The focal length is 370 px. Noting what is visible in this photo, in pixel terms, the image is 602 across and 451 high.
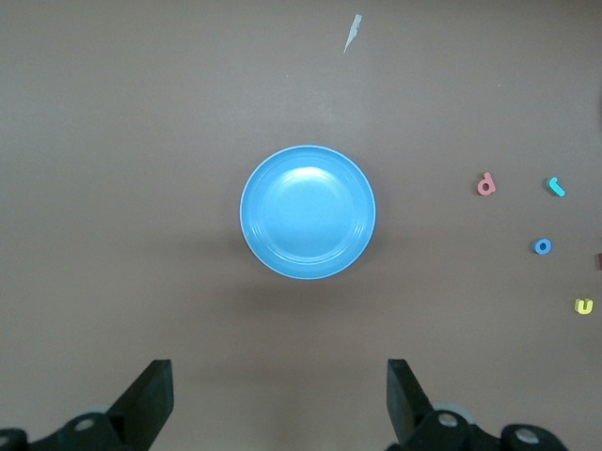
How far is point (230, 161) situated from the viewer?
543 millimetres

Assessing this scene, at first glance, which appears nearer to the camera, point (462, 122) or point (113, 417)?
point (113, 417)

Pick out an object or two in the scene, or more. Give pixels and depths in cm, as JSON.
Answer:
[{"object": "empty blue plate", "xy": [308, 213], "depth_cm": 55.2}]

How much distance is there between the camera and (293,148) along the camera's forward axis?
1.696 ft

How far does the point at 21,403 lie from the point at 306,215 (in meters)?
0.570

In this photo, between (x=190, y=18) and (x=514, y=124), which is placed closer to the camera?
(x=190, y=18)

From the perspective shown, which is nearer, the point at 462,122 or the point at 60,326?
the point at 462,122

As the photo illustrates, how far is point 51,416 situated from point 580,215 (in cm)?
92.4

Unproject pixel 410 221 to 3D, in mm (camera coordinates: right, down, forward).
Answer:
(165, -13, 564)

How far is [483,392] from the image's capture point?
24.22 inches

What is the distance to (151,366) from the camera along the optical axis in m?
0.142

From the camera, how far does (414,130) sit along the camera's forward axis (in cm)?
54.0

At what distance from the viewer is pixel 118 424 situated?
0.112 metres

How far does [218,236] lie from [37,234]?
279mm

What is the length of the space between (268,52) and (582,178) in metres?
0.513

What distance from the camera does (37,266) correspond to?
56.5cm

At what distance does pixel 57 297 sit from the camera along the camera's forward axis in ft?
1.882

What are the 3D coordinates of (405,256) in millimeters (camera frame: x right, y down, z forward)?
(160, 42, 573)
